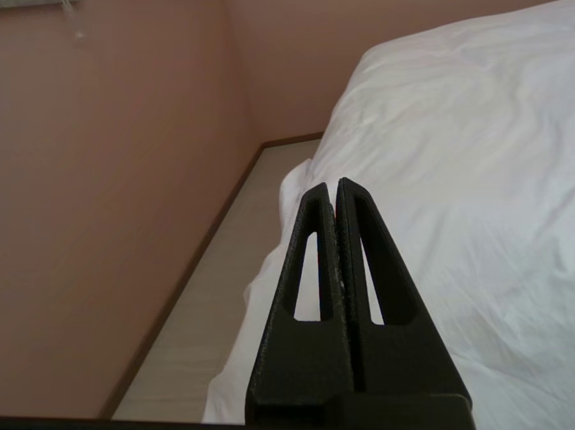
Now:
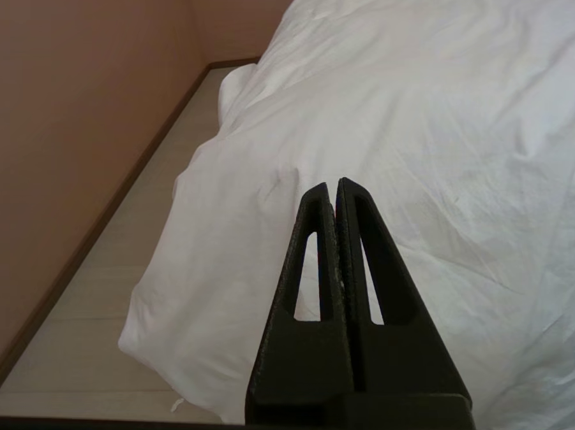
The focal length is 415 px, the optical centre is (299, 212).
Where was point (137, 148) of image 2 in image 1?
[200, 229]
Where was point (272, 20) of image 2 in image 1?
[319, 100]
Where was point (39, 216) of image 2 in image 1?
[118, 301]
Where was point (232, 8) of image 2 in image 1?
[283, 93]
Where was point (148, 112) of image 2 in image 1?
[210, 195]
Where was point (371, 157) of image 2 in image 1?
[422, 273]
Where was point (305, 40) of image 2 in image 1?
[355, 149]
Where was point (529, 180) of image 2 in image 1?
[571, 297]
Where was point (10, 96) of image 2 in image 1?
[98, 196]
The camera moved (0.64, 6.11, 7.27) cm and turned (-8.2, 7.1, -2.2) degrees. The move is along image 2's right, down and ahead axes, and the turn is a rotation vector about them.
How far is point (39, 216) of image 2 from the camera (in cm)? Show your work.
In image 1: (118, 301)
Lens distortion: small
Corrected for the turn = (118, 301) rotated by (8.2, -7.1, 2.2) degrees = (55, 236)
Shift in y = 236 - 216 = 20 px
Pixels from centre = 236 - 212 = 24 px
Depth = (focal length × move down - pixels from centre × move ahead) / shift = (415 × 6.11 - 24 × 7.27) / 20 = (2535.65 - 174.48) / 20 = 2361.17 / 20 = 118.1 cm
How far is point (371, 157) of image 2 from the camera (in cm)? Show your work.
In image 1: (422, 273)
Lens distortion: small
Corrected for the turn = (422, 273) rotated by (8.2, -7.1, 2.2) degrees = (365, 216)
Shift in y = 216 - 157 = 59 px
Pixels from centre = 216 - 212 = 4 px
Depth = (focal length × move down - pixels from centre × move ahead) / shift = (415 × 6.11 - 4 × 7.27) / 59 = (2535.65 - 29.08) / 59 = 2506.57 / 59 = 42.5 cm
